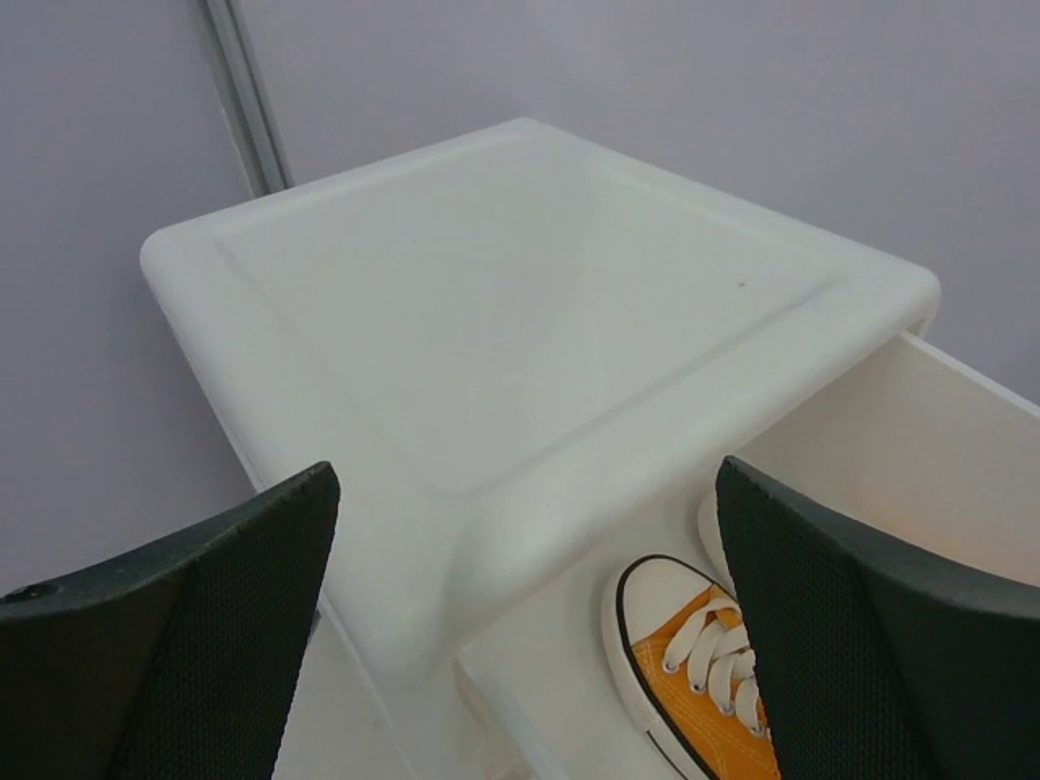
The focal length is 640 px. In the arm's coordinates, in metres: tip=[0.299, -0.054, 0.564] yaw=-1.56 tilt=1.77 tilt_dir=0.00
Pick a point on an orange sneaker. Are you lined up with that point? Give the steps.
Orange sneaker: at (680, 657)
Where the gripper would land if lowered straight down: (534, 644)
Gap right in the image ≈ 0.074 m
Gap up in the image ≈ 0.071 m (measured in the arm's xy plane; from this camera angle, the point appears below the landing spot)
Image right, in the arm's axes = (cos(yaw), sin(yaw)) = (cos(-1.56), sin(-1.56)) = (0.011, -1.000)
Image up, in the arm's axes = (-sin(yaw), cos(yaw)) = (1.000, 0.011)
Move = gap right * image right + gap up * image up = 0.074 * (0.011, -1.000) + 0.071 * (1.000, 0.011) = (0.072, -0.073) m
New position = tip + move = (0.299, -0.054) + (0.072, -0.073) = (0.371, -0.127) m
Length of the move = sqrt(0.072^2 + (-0.073)^2) = 0.103 m
Lined up (within 0.02 m)? 0.103 >= 0.02, so no
